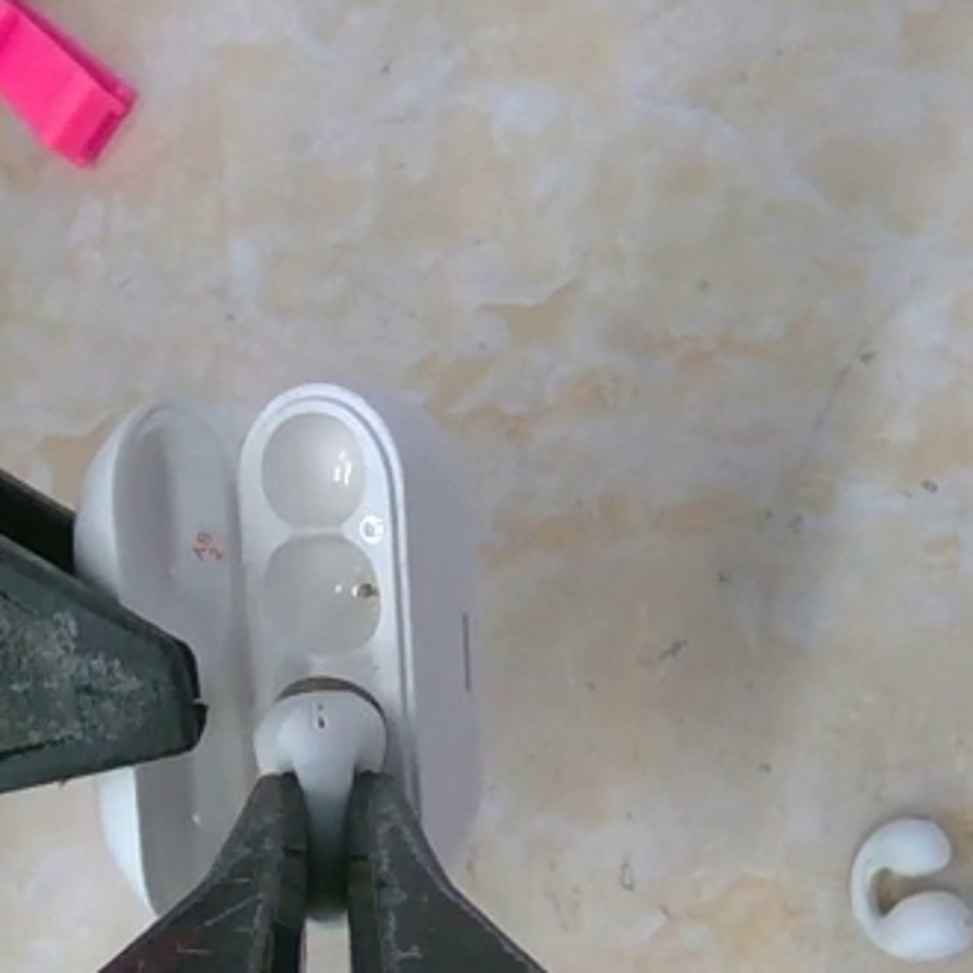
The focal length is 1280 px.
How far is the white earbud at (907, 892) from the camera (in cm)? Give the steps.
Physical span ≈ 2.8 cm
Opposite edges: (885, 822), (928, 960)
Span in pixels = √((928 - 885)² + (960 - 822)²) = 145 px
Distance = focal length · physical span / span in pixels = 1280 · 2.8 / 145 = 24.7 cm
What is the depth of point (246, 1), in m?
0.380
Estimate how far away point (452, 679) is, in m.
0.157
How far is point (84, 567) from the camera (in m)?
0.146
